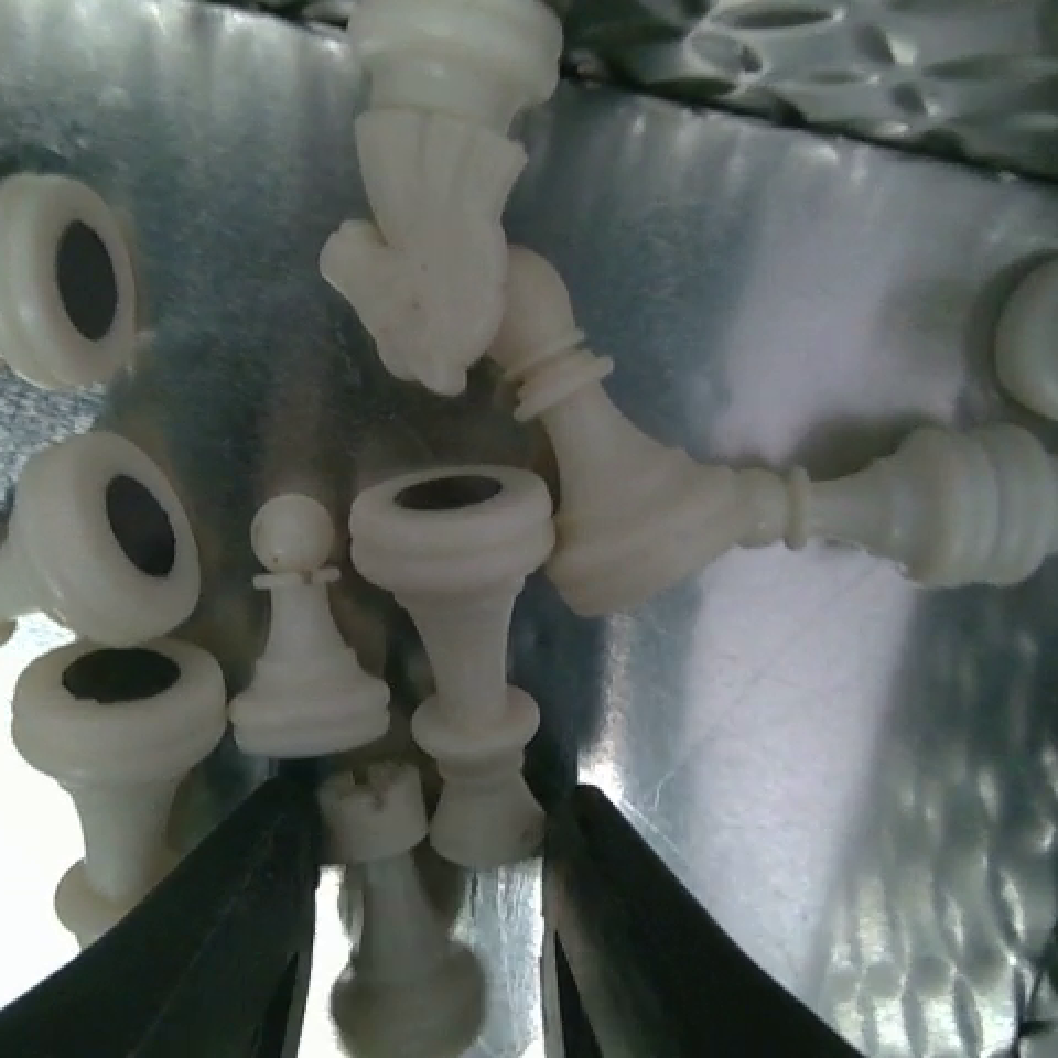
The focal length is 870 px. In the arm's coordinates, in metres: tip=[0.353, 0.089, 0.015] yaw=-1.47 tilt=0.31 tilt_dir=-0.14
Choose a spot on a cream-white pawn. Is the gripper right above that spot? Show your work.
Cream-white pawn: pixel (311, 704)
Going straight down, the gripper lands at: (440, 818)
Error right in the picture ≈ -0.013 m
Error up in the picture ≈ 0.018 m
Picture right, in the arm's axes = (cos(yaw), sin(yaw)) = (cos(-1.47), sin(-1.47)) = (0.101, -0.995)
Picture up, in the arm's axes = (-sin(yaw), cos(yaw)) = (0.995, 0.101)
Move = error right * picture right + error up * picture up = -0.013 * (0.101, -0.995) + 0.018 * (0.995, 0.101) = (0.017, 0.015) m
Goal = tip + move = (0.353, 0.089) + (0.017, 0.015) = (0.370, 0.104) m
Distance to move = sqrt(0.017^2 + 0.015^2) = 0.023 m
Lined up (within 0.02 m)? 0.023 >= 0.02, so no
